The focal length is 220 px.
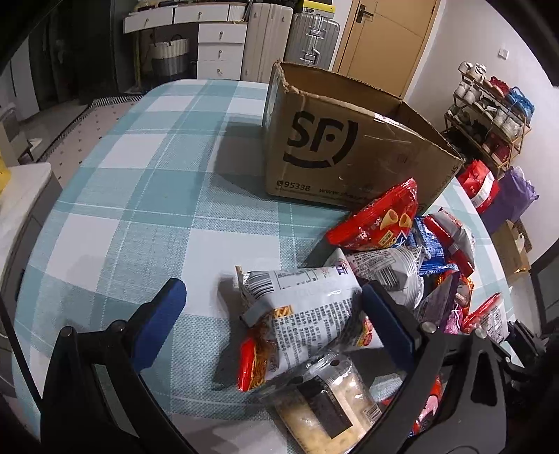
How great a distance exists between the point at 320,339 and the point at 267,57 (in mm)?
1688

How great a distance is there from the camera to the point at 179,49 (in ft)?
3.63

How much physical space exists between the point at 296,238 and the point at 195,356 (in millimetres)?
127

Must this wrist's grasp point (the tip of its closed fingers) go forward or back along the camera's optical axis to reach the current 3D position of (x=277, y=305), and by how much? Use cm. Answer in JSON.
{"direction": "back", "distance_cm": 2.7}

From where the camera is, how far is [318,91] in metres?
0.25

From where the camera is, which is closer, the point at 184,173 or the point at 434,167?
the point at 434,167

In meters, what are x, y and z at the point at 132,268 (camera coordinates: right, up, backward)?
(-0.111, -0.038, -0.140)

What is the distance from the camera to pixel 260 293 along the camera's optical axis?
112 mm

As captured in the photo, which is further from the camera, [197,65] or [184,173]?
[197,65]

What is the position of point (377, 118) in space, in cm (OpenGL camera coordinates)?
(7.8, 7.6, -13.6)

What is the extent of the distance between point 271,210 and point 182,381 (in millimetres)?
163

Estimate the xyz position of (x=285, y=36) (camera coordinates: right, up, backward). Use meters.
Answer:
(0.083, 1.288, -1.103)

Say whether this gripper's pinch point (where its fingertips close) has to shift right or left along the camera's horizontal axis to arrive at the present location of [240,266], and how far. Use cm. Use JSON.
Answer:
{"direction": "left", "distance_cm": 2.6}

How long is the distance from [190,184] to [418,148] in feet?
0.72

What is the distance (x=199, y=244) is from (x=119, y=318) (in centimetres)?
9.0

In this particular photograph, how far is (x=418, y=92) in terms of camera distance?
168.2cm

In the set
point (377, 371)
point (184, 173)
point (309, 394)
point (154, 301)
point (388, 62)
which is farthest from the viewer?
point (388, 62)

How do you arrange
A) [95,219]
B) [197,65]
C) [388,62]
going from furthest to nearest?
[388,62] > [197,65] > [95,219]

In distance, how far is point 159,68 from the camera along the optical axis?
117.5 cm

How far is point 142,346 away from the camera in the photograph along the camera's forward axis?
0.06 metres

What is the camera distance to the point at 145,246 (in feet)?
0.51

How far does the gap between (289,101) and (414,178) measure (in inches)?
5.62

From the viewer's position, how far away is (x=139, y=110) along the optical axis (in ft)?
0.95

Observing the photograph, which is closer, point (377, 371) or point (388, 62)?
point (377, 371)

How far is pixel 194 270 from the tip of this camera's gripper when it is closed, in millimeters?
64

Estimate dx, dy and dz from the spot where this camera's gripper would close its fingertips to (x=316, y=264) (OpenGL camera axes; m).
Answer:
(0.035, -0.003, -0.044)

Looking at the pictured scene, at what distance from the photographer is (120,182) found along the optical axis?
188 millimetres
